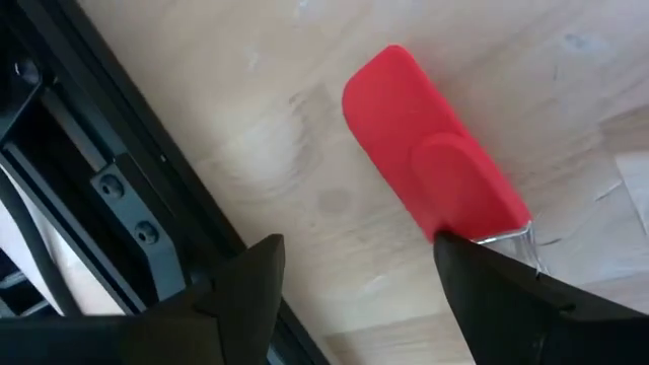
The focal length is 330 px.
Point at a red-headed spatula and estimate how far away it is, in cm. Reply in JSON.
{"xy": [435, 172], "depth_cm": 9.7}
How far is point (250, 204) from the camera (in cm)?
14.2
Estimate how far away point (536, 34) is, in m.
0.086
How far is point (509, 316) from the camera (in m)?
0.069
